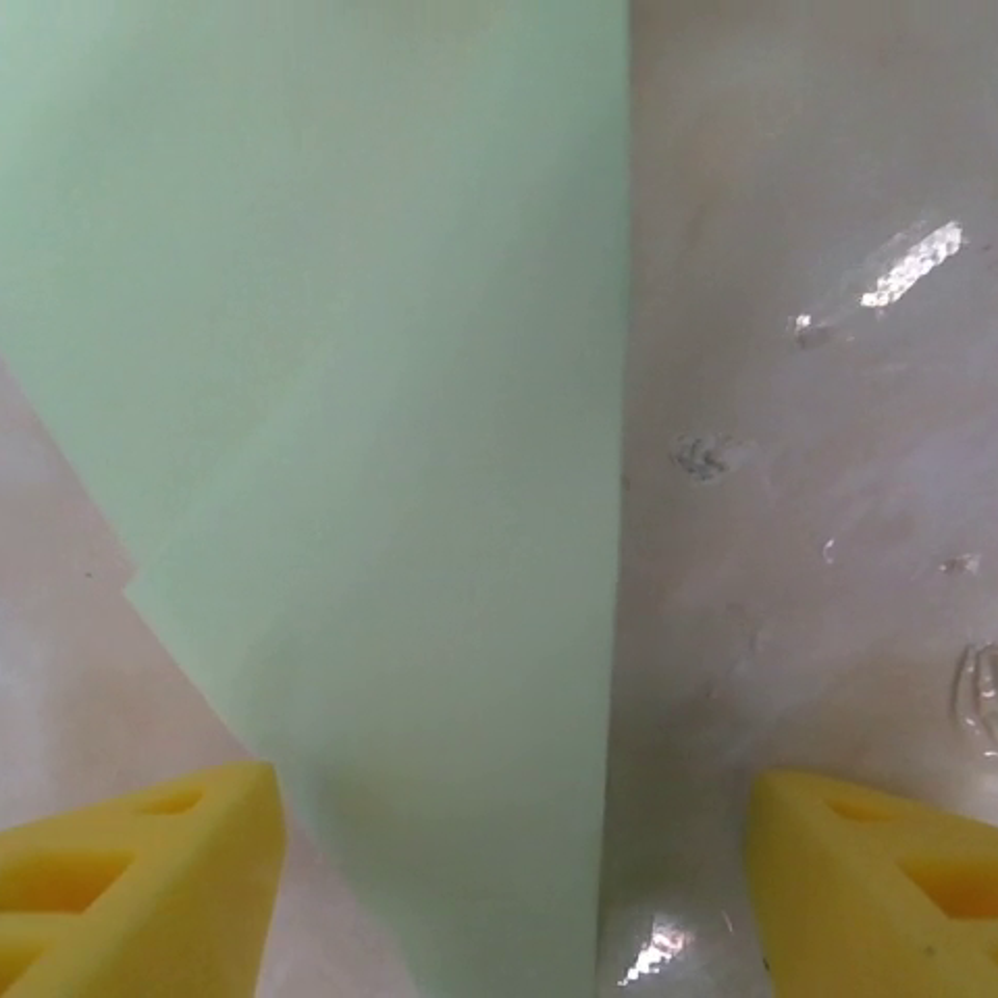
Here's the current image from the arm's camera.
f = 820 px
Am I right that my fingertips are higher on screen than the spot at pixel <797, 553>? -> no
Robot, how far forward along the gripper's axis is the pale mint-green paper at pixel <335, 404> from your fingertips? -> 27 millimeters
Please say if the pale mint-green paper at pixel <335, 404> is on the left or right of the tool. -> left
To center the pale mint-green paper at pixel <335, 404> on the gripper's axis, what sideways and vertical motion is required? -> left: 22 millimeters, up: 39 millimeters
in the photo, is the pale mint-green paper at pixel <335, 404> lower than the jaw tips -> no
